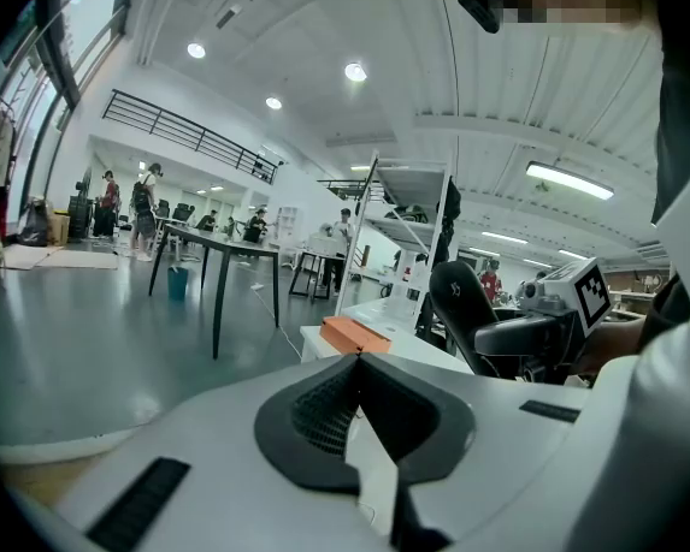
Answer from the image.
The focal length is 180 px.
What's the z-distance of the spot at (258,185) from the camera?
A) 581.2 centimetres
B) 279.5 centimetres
A
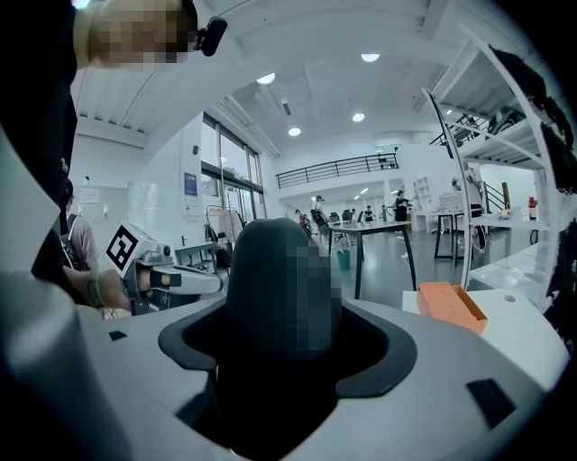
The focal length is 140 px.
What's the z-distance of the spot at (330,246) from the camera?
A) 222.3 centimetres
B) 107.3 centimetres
A
